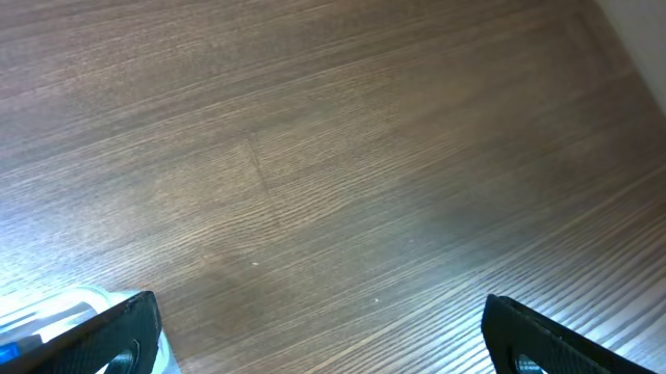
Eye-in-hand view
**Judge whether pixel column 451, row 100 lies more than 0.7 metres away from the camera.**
No.

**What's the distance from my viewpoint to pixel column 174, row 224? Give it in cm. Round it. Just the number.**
31

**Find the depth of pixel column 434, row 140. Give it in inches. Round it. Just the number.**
14

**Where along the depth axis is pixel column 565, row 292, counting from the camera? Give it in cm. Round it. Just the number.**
36

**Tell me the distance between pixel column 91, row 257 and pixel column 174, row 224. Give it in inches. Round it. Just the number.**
3

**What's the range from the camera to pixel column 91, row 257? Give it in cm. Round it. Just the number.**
29

